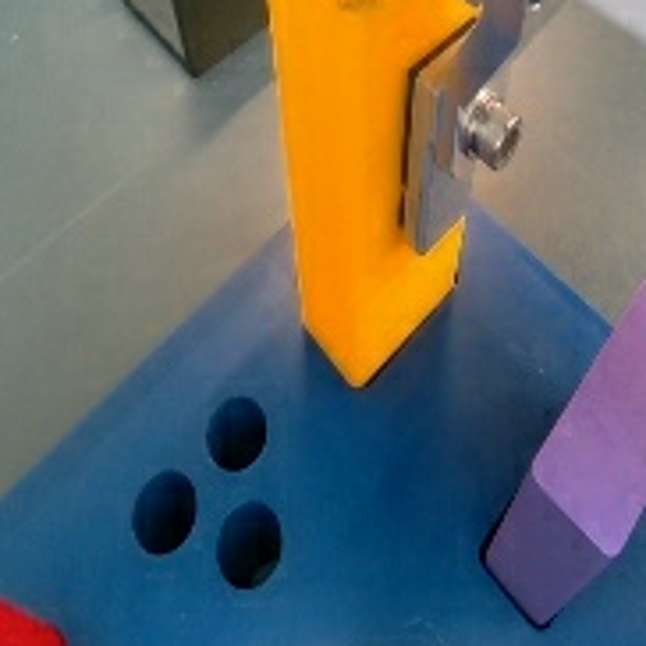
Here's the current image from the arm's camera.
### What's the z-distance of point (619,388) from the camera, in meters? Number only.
0.117

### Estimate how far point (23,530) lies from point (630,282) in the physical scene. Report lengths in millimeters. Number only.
248

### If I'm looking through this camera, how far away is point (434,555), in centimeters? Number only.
15.6

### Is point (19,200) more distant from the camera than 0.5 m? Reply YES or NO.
NO

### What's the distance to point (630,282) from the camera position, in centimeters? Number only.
24.4

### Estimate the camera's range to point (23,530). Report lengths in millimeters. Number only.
169

